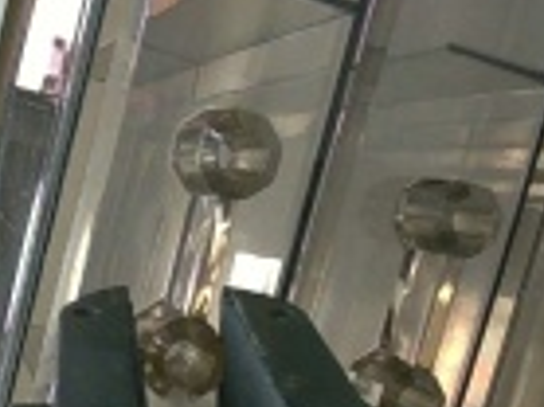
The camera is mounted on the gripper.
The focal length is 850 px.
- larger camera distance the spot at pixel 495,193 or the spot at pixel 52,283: The spot at pixel 495,193.
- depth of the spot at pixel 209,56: 99 millimeters.
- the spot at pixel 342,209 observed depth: 104 millimeters.
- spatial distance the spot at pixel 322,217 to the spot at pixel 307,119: 11 millimeters.
